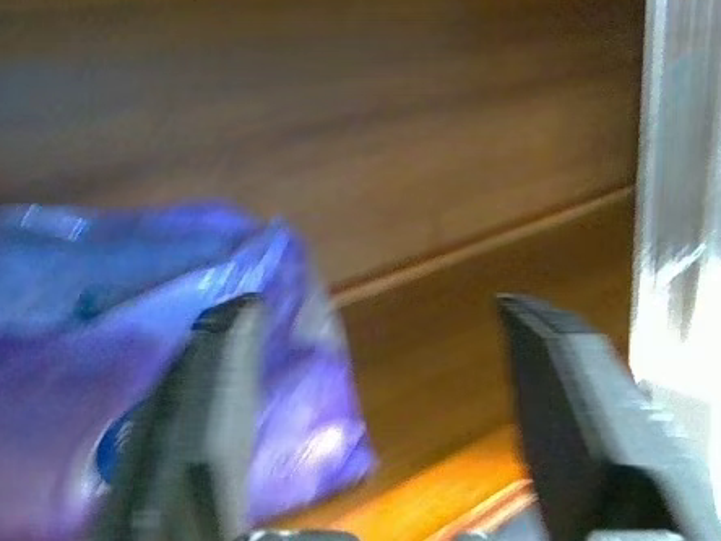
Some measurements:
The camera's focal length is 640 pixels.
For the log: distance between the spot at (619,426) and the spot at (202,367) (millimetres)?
52mm
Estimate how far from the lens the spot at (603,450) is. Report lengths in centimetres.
7.2cm
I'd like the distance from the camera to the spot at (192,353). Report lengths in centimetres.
8.8cm
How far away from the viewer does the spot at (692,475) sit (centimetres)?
6.8cm
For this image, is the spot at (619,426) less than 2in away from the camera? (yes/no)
No
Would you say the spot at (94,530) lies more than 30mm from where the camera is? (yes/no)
Yes
